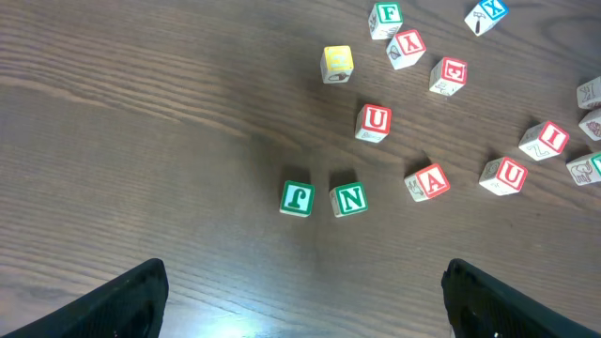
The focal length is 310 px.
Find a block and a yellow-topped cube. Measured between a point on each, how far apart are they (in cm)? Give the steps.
Block: at (546, 139), depth ≈ 34.3 cm
Yellow-topped cube: at (336, 65), depth ≈ 34.2 cm
Gap across the image ≈ 25.3 cm
Depth gap = 34.3 − 34.2 = 0.1 cm
Straight-line distance = √(gap across the image² + depth gap²) = √(25.3² + 0.1²) = 25.3 cm
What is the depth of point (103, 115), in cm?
33.4
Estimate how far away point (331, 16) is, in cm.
39.0
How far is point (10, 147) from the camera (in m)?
0.318
